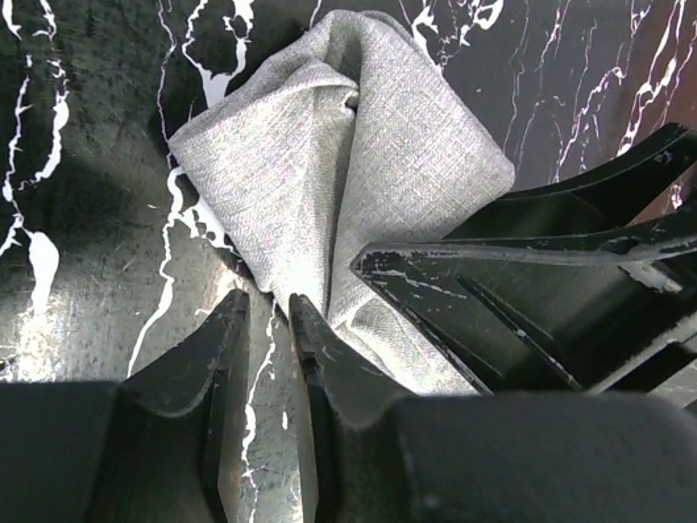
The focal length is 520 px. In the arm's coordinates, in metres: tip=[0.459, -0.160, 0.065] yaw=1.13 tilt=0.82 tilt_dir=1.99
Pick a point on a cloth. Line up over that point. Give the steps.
Cloth: pixel (348, 148)
Where the gripper would land: (194, 257)
Offset right in the image ~ 0.051 m
Offset up in the image ~ 0.040 m
Image right, in the arm's axes = (cos(yaw), sin(yaw)) = (cos(1.13), sin(1.13)) = (0.427, 0.904)
Image up, in the arm's axes = (-sin(yaw), cos(yaw)) = (-0.904, 0.427)
Move = offset right * image right + offset up * image up = 0.051 * (0.427, 0.904) + 0.040 * (-0.904, 0.427) = (-0.014, 0.063) m
New position = tip + move = (0.459, -0.160) + (-0.014, 0.063) = (0.445, -0.097) m
Length of the move = sqrt((-0.014)**2 + 0.063**2) = 0.065 m
Already lined up (within 0.02 m)? 0.065 >= 0.02, so no
